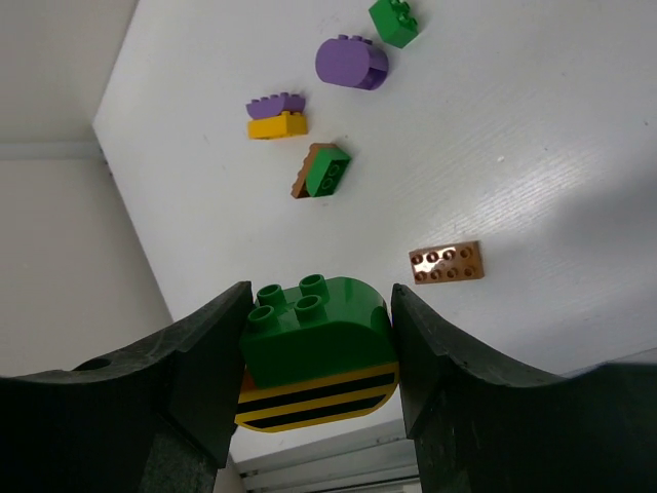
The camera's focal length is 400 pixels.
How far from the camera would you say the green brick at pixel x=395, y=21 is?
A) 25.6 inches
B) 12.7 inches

B) 12.7 inches

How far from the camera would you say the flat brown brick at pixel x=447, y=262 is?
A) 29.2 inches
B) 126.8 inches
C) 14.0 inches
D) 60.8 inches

C) 14.0 inches

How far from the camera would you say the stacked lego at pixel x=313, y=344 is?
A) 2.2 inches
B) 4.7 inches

B) 4.7 inches

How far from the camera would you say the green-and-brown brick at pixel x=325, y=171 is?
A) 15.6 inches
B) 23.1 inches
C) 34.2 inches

A) 15.6 inches

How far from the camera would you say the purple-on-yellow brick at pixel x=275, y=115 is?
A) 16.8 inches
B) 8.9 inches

A) 16.8 inches

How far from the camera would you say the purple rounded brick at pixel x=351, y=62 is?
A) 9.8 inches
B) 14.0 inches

B) 14.0 inches

